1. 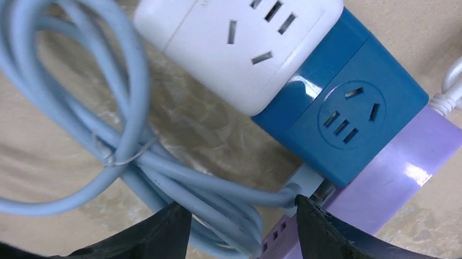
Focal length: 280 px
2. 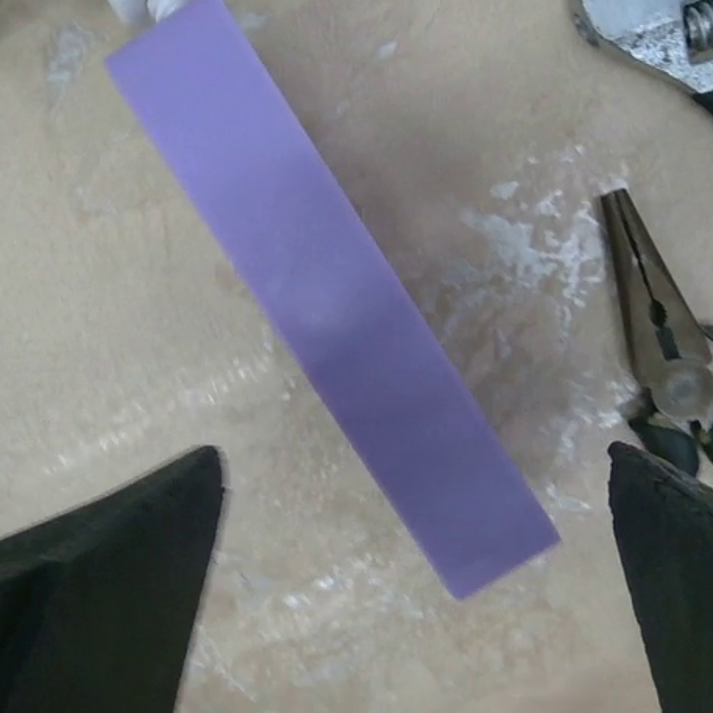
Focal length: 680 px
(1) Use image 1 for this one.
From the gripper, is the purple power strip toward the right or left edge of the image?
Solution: Right.
